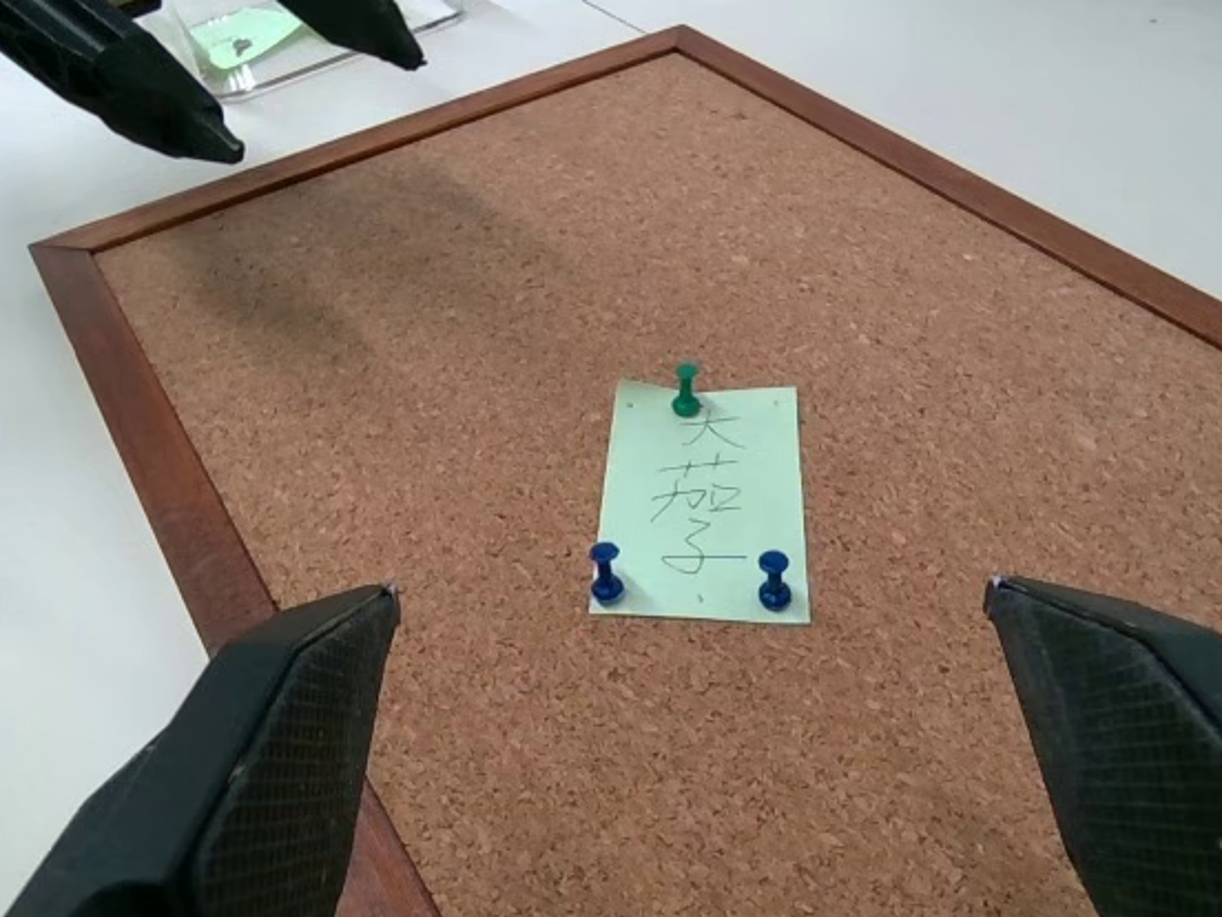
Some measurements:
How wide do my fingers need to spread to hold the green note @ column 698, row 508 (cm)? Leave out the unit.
5.0
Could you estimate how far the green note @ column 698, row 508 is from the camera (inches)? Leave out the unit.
8.5
